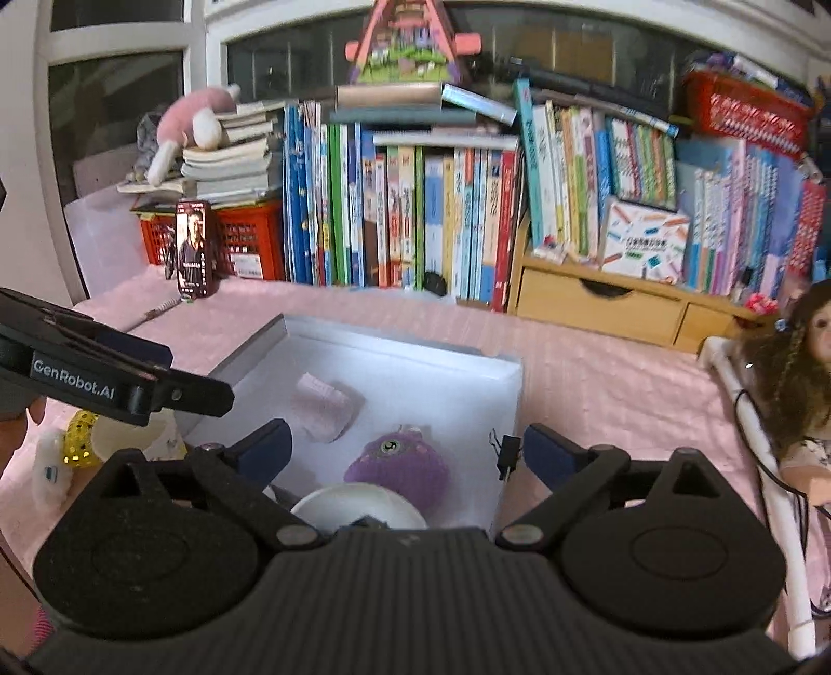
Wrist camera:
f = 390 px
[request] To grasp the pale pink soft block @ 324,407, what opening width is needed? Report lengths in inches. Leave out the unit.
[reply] 2.3
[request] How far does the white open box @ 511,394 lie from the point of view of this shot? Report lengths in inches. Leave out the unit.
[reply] 14.5
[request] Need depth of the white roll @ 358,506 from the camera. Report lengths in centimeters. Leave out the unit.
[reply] 19.5
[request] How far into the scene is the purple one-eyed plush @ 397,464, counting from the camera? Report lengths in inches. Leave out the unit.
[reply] 10.7
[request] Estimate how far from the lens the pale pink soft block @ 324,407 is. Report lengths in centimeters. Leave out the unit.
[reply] 31.7
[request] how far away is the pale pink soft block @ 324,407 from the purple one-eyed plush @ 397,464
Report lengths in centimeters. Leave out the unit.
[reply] 8.4
